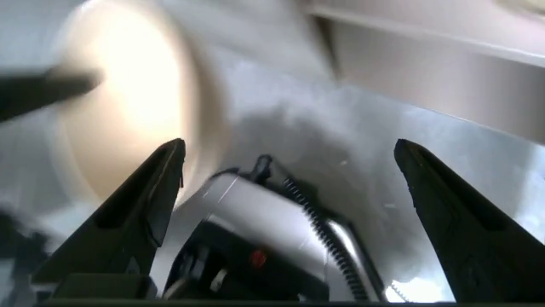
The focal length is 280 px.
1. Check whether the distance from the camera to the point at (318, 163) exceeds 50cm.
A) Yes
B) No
A) Yes
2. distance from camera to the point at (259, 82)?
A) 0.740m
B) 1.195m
A) 0.740m
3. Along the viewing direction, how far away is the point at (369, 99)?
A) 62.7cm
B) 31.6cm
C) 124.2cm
A) 62.7cm
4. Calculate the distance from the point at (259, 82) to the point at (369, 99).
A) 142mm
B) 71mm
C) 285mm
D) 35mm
C) 285mm
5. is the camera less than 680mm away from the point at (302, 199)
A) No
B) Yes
B) Yes
